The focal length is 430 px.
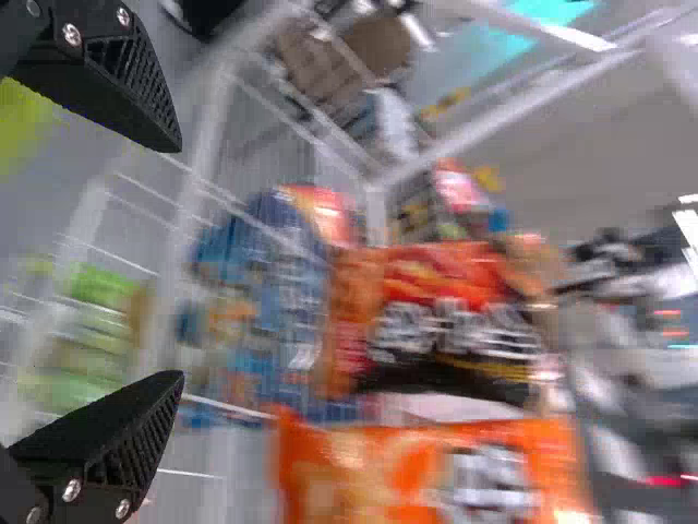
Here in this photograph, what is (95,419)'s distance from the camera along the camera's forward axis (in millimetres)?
117

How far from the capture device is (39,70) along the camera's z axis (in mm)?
110

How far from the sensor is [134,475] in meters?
0.119

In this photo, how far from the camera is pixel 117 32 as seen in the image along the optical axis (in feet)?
0.390

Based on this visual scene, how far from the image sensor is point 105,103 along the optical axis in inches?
5.02

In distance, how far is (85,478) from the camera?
3.84 inches

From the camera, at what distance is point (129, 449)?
4.60 inches

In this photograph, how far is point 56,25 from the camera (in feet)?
0.323

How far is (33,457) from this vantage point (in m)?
0.097
